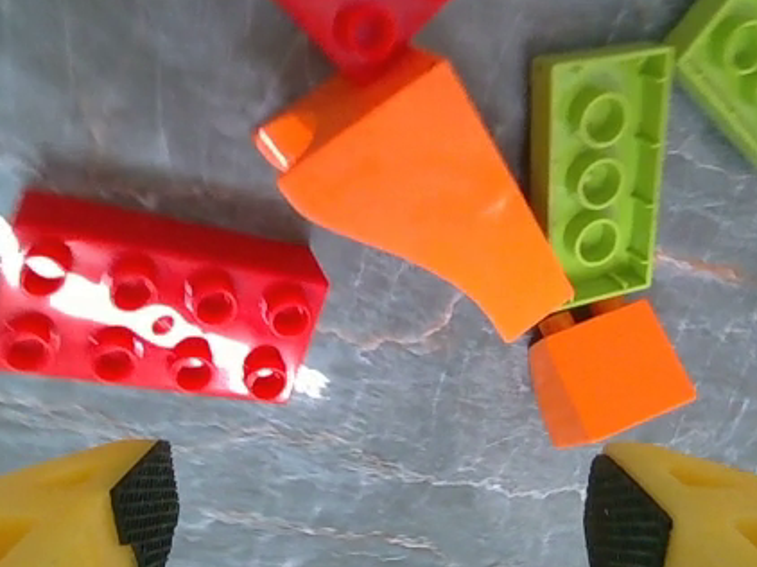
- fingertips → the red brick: 0.06m
